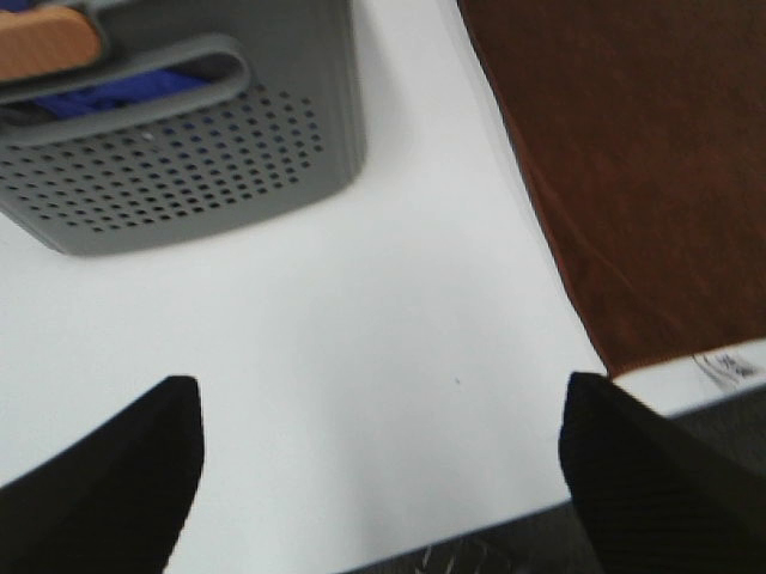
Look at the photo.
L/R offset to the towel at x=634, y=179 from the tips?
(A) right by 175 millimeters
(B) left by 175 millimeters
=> A
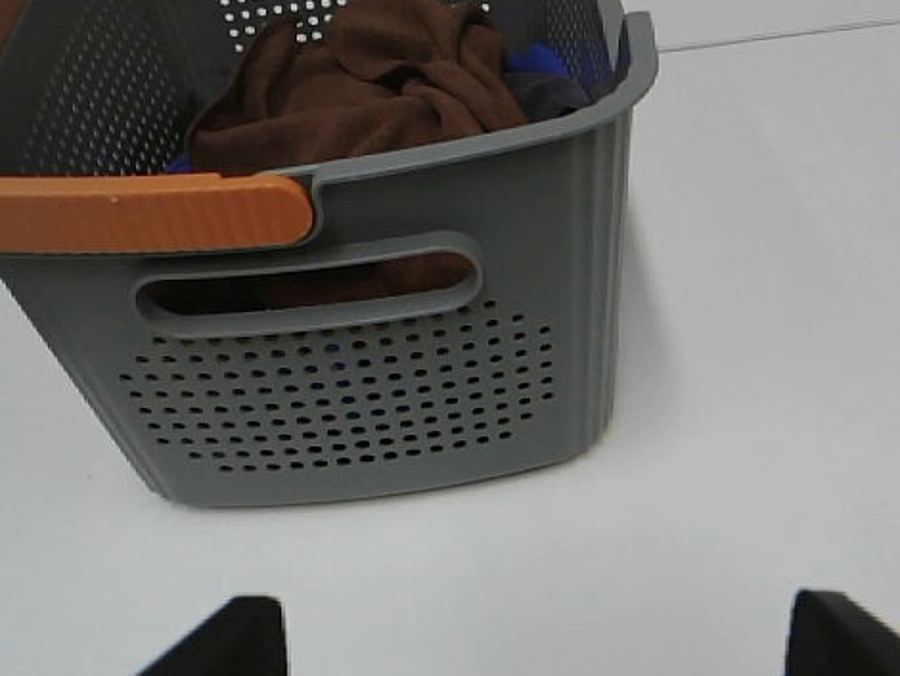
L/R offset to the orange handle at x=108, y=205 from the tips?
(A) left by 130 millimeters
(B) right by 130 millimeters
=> A
